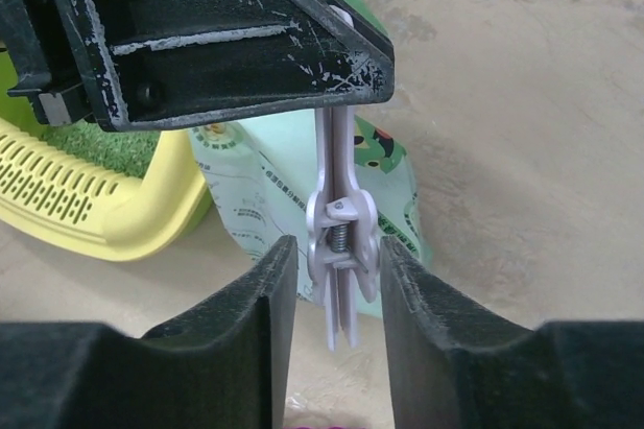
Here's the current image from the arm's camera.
**Find the distance between the litter box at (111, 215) and the camera.
(A) 26.7 inches
(B) 14.8 inches**
(B) 14.8 inches

**Is the litter box leftwards compared to the claw?
(A) Yes
(B) No**
(A) Yes

